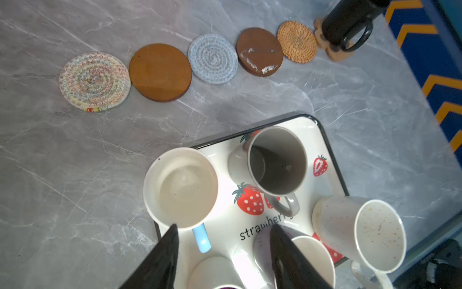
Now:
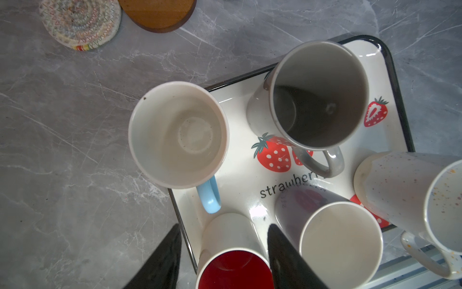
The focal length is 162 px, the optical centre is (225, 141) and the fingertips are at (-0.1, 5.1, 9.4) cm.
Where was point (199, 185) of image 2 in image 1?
[197, 226]
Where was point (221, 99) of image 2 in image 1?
[208, 154]
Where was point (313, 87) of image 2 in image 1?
[276, 150]
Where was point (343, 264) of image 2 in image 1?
out of view
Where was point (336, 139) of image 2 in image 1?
[292, 187]
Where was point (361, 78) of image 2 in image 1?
[303, 152]
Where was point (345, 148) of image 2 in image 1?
[301, 194]
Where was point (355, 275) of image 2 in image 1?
out of view
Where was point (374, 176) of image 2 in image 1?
[324, 215]
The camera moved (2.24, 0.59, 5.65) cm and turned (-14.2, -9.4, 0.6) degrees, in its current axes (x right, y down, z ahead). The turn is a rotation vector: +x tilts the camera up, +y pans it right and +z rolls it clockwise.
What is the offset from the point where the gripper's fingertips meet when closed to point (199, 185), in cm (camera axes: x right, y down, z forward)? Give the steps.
Same point in image 1: (197, 226)
Lens distortion: small
With the camera's turn undone = (197, 226) rotated by (14.2, 9.4, -0.6) degrees = (226, 179)
Disparity in x = 226 - 199 = 27 px
Pixels from centre = 226 - 225 = 1 px
Depth = (focal length * move right - pixels from centre * move ahead) / disparity = (162 * 2.24 - 1 * 5.65) / 27 = (362.88 - 5.65) / 27 = 357.23 / 27 = 13.2 cm
Right of the camera: about -2.1 cm
Down from the camera: about 3.3 cm
Offset = (right, down, depth) - fingertips = (-2.1, 3.3, 13.2) - (-0.1, 5.1, 9.4) = (-2.0, -1.8, 3.8) cm
Between the fingers? no
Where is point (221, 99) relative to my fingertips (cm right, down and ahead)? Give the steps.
Same point in image 1: (208, 154)
Lens distortion: small, but non-square pixels can throw off triangulation
Depth by eye: about 23.4 cm
Right of the camera: about -0.5 cm
Down from the camera: about -5.7 cm
Offset = (right, down, depth) - fingertips = (-0.5, -5.7, 23.4) - (-0.1, 5.1, 9.4) = (-0.4, -10.8, 14.0) cm
Between the fingers? no
